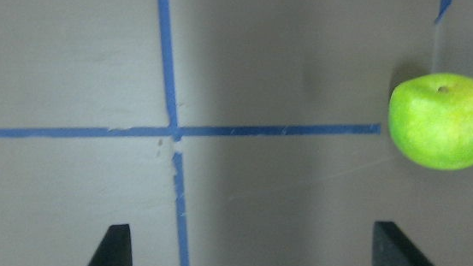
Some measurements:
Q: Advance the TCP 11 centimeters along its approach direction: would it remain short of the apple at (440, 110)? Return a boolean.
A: true
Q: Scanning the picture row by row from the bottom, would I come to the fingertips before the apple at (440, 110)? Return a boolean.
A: true
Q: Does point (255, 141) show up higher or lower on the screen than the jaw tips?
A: higher
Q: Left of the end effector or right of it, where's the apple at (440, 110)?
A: right
